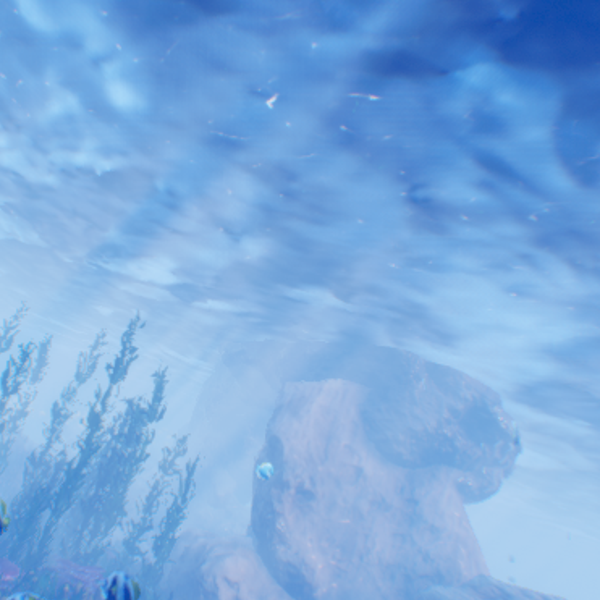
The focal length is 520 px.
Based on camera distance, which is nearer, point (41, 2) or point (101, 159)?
point (41, 2)

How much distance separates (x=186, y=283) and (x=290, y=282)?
20.9 ft

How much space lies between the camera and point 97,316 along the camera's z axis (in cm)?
3801

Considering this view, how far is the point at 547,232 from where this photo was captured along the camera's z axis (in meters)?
12.5

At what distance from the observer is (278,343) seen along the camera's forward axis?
90.9 feet

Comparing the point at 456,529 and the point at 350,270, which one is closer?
the point at 350,270

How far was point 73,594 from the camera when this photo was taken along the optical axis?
11.5 m

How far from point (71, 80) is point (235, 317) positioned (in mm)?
15557

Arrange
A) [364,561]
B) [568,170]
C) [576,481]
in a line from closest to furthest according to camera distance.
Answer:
[568,170]
[364,561]
[576,481]

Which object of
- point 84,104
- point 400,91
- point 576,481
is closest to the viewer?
point 400,91

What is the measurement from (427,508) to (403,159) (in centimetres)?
1385

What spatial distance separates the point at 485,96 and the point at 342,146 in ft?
10.1

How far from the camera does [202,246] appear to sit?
19.1 meters

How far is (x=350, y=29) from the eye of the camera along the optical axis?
29.6 feet

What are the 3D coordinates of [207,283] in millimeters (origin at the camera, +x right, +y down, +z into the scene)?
(-4225, -673, 22761)

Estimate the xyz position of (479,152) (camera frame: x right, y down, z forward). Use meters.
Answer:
(3.27, -2.74, 10.81)

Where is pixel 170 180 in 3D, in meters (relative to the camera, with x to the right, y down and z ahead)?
(-3.92, -3.51, 15.24)

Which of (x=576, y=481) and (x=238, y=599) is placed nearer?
(x=238, y=599)

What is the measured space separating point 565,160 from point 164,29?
25.4ft

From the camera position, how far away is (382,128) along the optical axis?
35.7 ft

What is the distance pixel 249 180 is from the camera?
14002mm

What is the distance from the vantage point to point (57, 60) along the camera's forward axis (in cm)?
1167

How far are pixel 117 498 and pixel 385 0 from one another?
13584 mm
